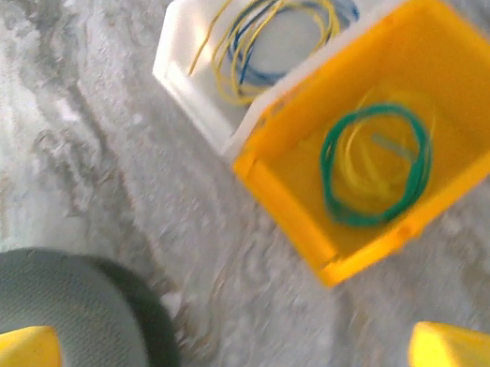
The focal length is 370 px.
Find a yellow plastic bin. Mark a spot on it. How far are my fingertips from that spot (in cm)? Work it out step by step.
Where the fingertips would meet: at (235, 342), depth ≈ 9.3 cm
Yellow plastic bin: at (423, 52), depth ≈ 26.7 cm
Ahead = object depth - fingertip depth = 26.7 - 9.3 = 17.4 cm
Right of the fingertips ≈ 14.0 cm
Down from the fingertips ≈ -14.6 cm
Distance = √(ahead² + right² + down²) = √(17.4² + 14.0² + (-14.6)²) = 26.7 cm
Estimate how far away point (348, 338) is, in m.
0.281
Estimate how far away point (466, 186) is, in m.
0.216
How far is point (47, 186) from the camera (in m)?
0.362
